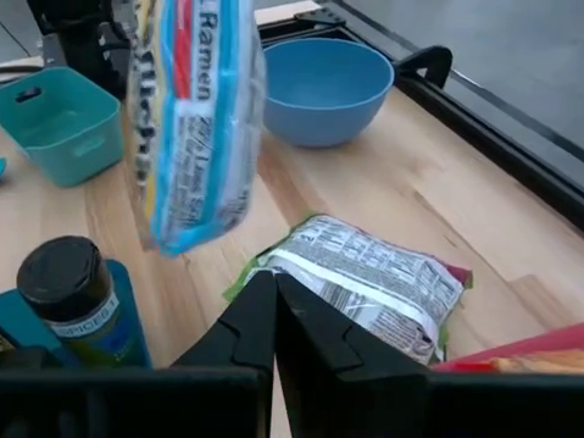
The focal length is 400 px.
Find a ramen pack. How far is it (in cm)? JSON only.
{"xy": [195, 98], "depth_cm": 11.8}
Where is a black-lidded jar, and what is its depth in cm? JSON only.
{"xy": [62, 280], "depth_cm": 20.4}
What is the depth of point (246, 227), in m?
0.364
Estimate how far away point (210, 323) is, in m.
0.301
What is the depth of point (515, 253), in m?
0.327
